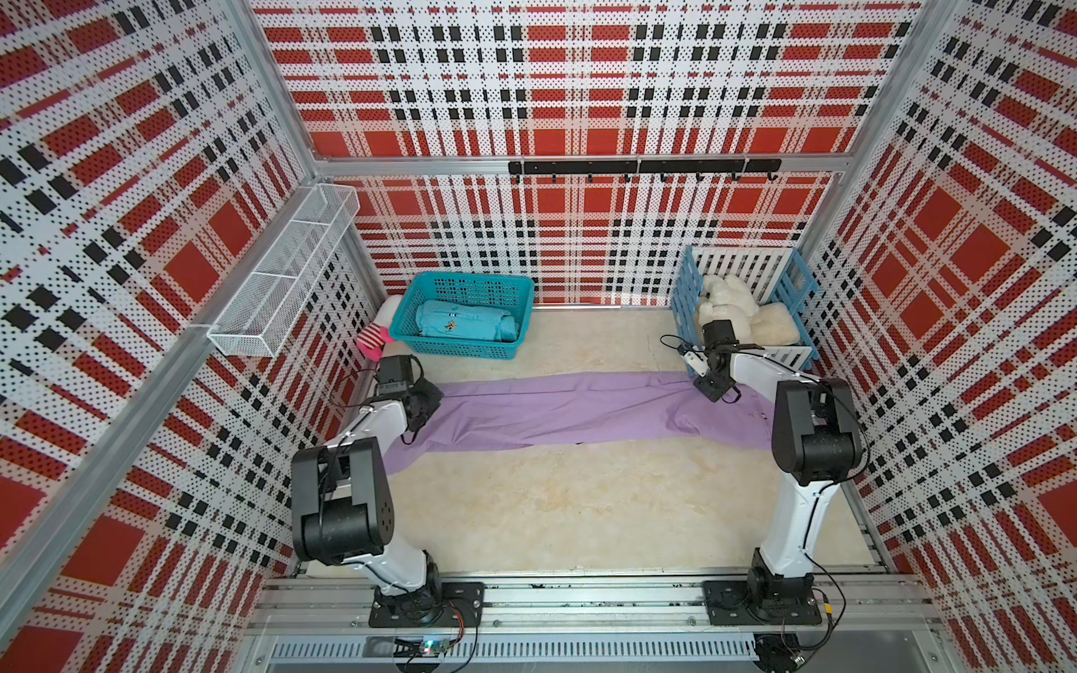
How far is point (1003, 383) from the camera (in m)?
0.623
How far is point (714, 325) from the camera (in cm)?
85.9
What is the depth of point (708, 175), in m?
0.962
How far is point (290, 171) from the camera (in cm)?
86.6
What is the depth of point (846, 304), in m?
0.969
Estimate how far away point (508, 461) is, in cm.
94.4
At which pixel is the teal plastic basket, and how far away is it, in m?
(440, 314), 1.100 m
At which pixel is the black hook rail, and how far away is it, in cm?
(737, 166), 90.6 cm
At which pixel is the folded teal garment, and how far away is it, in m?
(440, 317), 1.098 m
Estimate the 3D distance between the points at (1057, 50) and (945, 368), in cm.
46.8
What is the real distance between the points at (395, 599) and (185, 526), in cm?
33.1
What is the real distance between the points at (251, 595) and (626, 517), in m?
0.714
